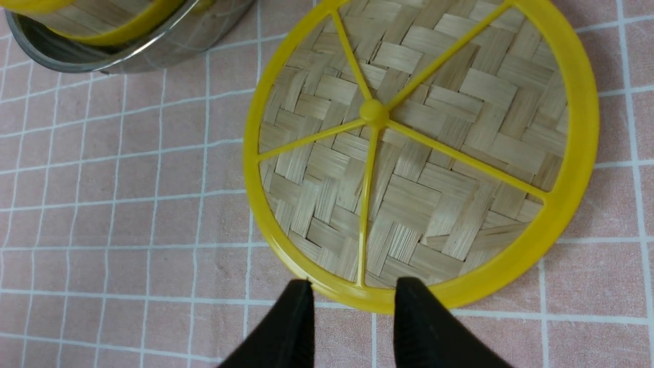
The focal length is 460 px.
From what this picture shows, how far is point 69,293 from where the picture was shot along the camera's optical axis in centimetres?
42.1

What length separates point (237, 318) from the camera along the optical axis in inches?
13.15

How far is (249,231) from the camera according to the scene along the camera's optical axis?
1.116 feet

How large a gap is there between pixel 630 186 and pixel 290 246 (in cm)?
19.4

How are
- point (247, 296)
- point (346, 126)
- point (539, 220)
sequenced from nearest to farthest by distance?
1. point (539, 220)
2. point (346, 126)
3. point (247, 296)

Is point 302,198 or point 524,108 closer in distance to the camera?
point 524,108

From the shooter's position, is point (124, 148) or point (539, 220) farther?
point (124, 148)

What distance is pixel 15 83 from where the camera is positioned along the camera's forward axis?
0.520 meters

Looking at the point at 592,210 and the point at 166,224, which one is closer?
the point at 592,210

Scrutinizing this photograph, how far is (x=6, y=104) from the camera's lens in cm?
52.0

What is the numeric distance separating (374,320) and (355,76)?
0.153 m

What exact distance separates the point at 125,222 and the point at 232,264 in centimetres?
12.6

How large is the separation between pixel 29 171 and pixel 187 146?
216 millimetres

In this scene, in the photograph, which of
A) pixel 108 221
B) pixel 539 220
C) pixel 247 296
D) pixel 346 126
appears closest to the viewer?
pixel 539 220

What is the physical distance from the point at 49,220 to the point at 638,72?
49.1cm

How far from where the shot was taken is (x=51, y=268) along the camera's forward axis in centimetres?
43.8

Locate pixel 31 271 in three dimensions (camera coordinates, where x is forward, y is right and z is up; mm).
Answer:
(451, -296, -77)

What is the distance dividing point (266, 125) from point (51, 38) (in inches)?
8.52

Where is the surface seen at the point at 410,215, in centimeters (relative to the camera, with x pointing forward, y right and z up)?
(26.2, 4.1, -1.3)

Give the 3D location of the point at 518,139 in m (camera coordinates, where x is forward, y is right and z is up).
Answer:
(0.248, 0.097, 0.028)

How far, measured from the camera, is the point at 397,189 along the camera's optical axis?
265mm

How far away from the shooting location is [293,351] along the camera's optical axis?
0.277ft

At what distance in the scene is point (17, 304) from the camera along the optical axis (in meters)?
0.452
